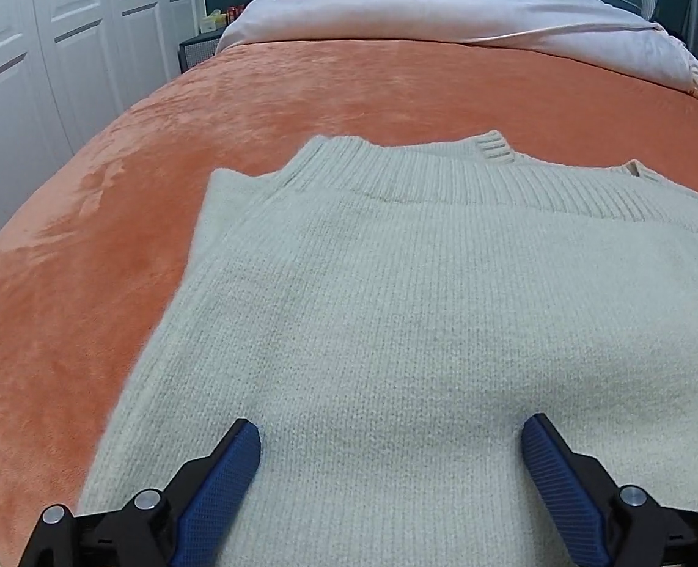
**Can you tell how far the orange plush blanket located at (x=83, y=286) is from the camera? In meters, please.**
approximately 0.189m

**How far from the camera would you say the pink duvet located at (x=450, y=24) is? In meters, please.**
approximately 0.768m

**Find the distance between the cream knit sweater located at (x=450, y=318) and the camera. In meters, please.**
approximately 0.131m

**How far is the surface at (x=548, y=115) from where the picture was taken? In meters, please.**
approximately 0.381m

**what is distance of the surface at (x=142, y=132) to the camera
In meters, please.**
approximately 0.378m

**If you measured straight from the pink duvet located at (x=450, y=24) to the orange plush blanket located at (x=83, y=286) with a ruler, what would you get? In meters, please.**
approximately 0.967m

